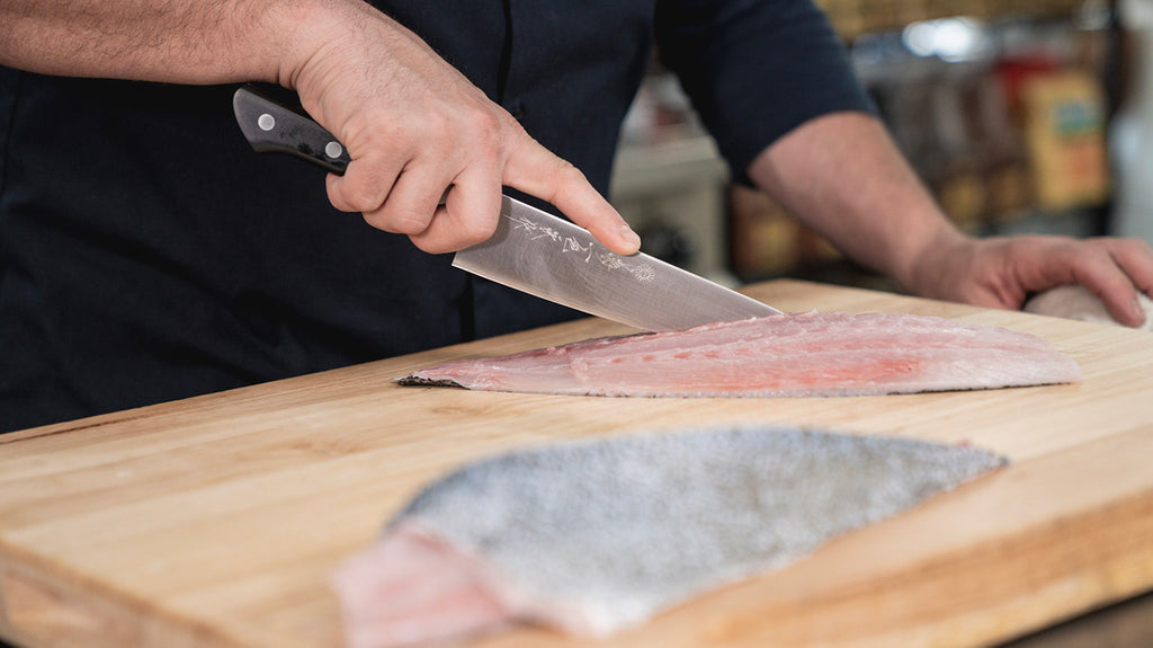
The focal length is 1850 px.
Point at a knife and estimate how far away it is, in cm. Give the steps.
Pixel: (528, 242)
Edge pixels: (233, 108), (777, 311)
Size in the image = sqrt((777 - 233)^2 + (311 - 108)^2) = 581 px
Actual size ≈ 29.9 cm
Distance = focal length * actual size / size in the image = 1850 * 29.9 / 581 = 95.2 cm
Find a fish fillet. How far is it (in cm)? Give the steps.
Pixel: (774, 358)
Edge pixels: (404, 378), (1069, 358)
Size in the image = sqrt((1069 - 404)^2 + (378 - 358)^2) = 665 px
Actual size ≈ 32.0 cm
Distance = focal length * actual size / size in the image = 1850 * 32.0 / 665 = 89.0 cm
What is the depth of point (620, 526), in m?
0.67
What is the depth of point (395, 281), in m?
1.03
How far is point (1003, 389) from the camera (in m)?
0.87
